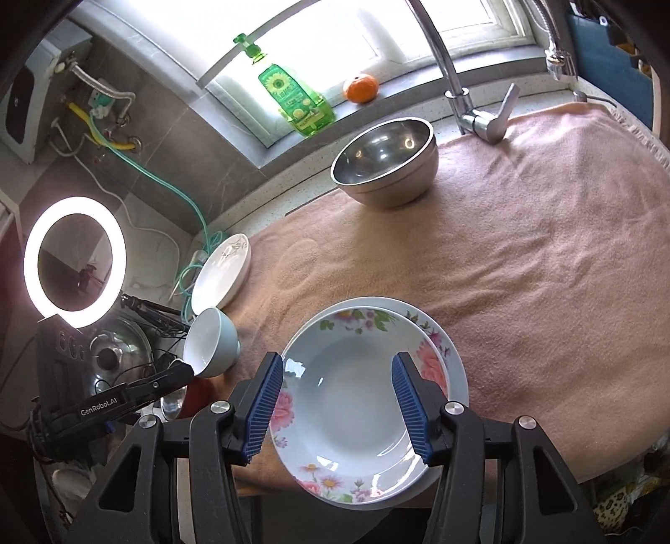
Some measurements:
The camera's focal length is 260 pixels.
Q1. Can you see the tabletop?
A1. Yes

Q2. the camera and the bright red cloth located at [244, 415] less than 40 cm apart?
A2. I don't see the bright red cloth anywhere in the frame.

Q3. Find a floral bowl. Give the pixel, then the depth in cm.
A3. [348, 402], 23.3 cm

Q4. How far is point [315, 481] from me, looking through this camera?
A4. 18.4 cm

